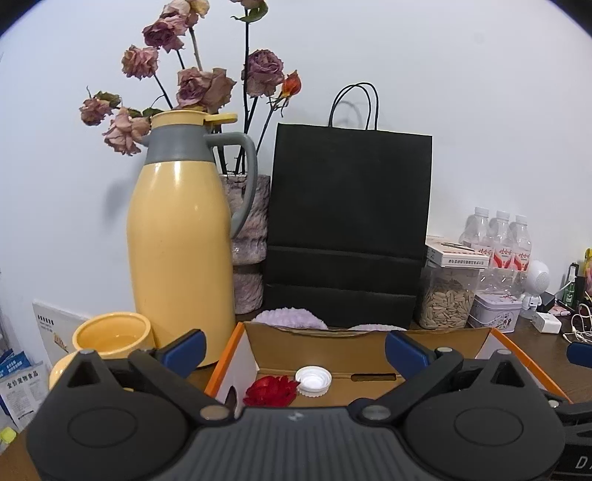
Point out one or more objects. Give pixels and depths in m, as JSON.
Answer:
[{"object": "yellow cup", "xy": [115, 335], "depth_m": 0.268}, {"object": "red artificial flower", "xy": [270, 390], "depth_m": 0.226}, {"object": "white bottle cap", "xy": [313, 380], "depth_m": 0.286}, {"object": "lilac fuzzy cloth", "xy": [291, 317], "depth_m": 0.323}, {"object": "open cardboard box", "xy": [370, 344], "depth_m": 0.300}, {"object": "yellow thermos jug", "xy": [178, 237], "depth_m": 0.273}]

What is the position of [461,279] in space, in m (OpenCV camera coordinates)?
(0.273, 0.020, 0.399)

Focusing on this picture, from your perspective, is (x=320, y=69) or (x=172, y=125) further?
(x=320, y=69)

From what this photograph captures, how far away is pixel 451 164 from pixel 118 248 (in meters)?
0.784

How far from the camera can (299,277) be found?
0.445 m

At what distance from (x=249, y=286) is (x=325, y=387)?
24.1 centimetres

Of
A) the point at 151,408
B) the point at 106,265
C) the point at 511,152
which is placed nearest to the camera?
the point at 151,408

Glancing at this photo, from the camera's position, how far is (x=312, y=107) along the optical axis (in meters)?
0.465

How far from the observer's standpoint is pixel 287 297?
0.454 m

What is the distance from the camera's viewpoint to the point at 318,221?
1.384 ft

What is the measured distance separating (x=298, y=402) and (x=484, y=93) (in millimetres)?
687

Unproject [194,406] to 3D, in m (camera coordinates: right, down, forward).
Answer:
(-0.026, 0.036, 0.061)

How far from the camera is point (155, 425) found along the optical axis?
0.049 metres

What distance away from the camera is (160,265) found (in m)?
0.275

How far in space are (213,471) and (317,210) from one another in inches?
15.83

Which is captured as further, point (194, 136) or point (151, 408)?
point (194, 136)

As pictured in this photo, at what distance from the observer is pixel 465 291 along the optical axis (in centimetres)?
40.9

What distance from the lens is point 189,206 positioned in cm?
27.7
